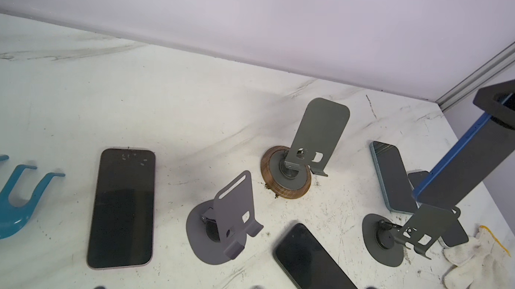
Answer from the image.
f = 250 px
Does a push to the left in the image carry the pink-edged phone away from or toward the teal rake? toward
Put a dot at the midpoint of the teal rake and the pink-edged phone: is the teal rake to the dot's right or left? left
